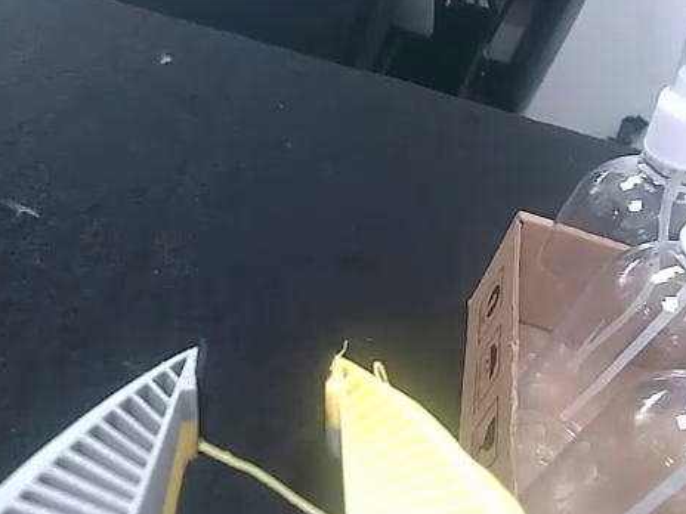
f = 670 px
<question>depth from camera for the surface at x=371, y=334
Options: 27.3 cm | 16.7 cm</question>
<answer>27.3 cm</answer>
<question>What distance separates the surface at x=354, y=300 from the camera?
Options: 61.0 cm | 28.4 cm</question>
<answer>28.4 cm</answer>
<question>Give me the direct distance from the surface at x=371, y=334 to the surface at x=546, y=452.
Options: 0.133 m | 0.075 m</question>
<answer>0.075 m</answer>
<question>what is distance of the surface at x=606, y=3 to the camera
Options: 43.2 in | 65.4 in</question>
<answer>65.4 in</answer>
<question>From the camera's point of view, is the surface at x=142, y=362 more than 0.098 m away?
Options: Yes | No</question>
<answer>Yes</answer>
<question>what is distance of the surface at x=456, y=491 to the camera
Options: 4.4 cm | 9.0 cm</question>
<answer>9.0 cm</answer>
